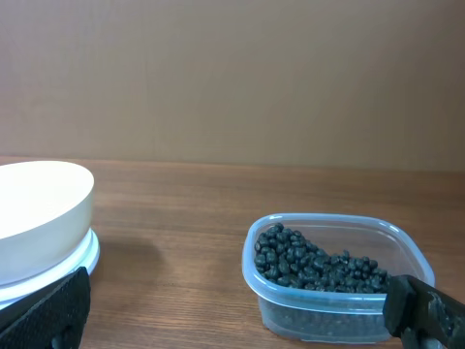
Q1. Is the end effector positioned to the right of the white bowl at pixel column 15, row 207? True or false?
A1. True

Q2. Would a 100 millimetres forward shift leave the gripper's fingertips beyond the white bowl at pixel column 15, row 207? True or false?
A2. False

